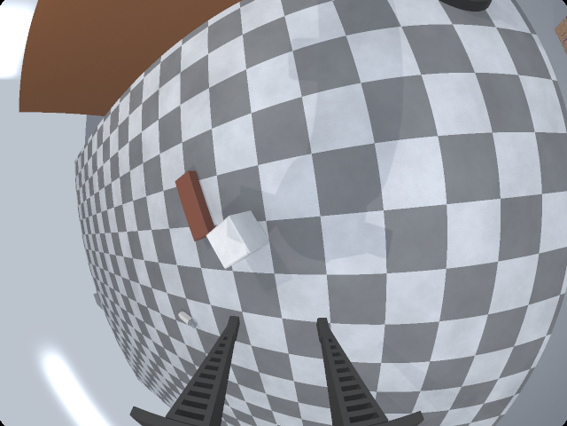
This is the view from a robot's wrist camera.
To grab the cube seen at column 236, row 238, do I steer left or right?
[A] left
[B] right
A
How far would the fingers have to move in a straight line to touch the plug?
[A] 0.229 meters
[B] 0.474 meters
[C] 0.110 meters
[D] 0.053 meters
A
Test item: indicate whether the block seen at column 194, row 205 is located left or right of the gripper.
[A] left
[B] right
A
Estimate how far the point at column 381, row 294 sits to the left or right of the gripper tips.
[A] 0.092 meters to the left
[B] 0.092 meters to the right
B
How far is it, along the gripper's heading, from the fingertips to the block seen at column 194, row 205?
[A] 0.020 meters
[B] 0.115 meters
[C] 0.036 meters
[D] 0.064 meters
B
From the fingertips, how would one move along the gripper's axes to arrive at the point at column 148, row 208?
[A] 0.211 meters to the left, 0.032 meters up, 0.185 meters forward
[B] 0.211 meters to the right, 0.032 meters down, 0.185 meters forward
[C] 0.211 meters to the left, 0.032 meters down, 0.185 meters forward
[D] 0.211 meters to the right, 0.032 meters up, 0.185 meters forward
A
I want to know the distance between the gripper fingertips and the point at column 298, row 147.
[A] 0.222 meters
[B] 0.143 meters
B
